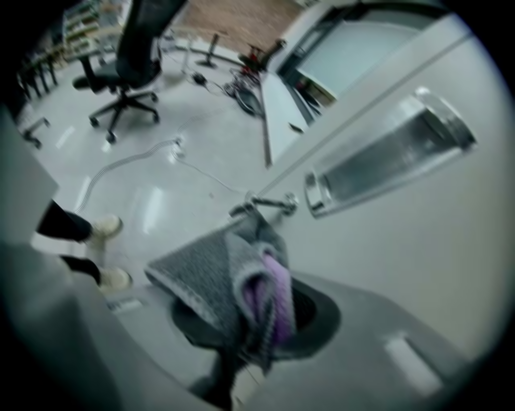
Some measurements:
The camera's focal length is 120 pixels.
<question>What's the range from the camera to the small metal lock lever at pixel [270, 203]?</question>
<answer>0.101 meters</answer>
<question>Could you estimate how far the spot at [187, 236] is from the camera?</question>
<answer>0.597 meters</answer>
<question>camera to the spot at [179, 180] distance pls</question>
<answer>0.671 meters</answer>
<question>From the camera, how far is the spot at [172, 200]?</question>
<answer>0.614 meters</answer>
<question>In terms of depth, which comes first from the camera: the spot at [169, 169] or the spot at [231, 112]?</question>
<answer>The spot at [169, 169]</answer>
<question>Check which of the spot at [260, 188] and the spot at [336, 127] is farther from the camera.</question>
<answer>The spot at [260, 188]</answer>
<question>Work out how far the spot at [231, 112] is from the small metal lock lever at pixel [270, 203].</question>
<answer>1.477 meters</answer>
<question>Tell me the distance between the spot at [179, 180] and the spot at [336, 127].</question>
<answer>0.813 meters</answer>
